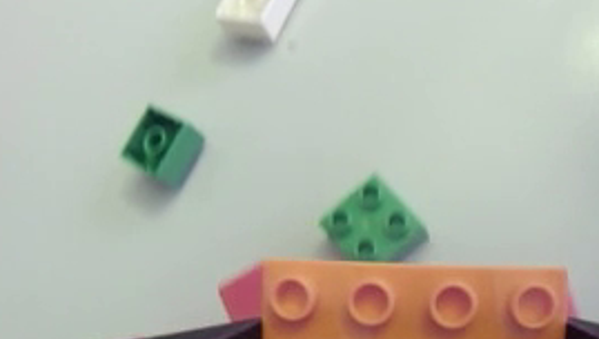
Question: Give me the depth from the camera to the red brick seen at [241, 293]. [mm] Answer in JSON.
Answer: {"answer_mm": 157}

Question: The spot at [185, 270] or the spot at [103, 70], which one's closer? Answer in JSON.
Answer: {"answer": "spot at [185, 270]"}

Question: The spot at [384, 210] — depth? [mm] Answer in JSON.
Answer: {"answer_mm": 195}

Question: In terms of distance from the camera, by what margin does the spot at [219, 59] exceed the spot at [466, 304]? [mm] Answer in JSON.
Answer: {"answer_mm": 179}

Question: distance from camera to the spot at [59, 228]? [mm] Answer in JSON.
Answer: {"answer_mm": 281}

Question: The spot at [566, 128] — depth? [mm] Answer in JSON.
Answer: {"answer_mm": 200}

